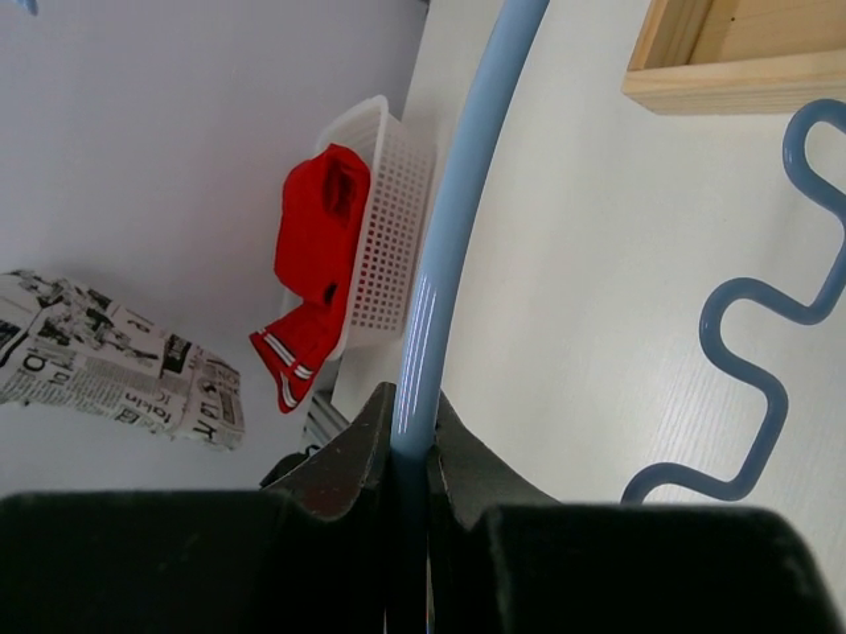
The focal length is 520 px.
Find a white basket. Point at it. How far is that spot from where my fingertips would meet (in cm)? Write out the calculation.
Where the fingertips would meet: pixel (409, 391), depth ≈ 14.9 cm
White basket: pixel (401, 161), depth ≈ 66.3 cm
Forward = object depth − fingertip depth = 66.3 − 14.9 = 51.4 cm
Right of the fingertips ≈ -2.4 cm
Down from the fingertips ≈ -22.5 cm
Total distance = √(forward² + right² + down²) = √(51.4² + (-2.4)² + (-22.5)²) = 56.2 cm
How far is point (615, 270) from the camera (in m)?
0.44
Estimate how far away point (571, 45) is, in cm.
52.7
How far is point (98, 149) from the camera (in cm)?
70.7
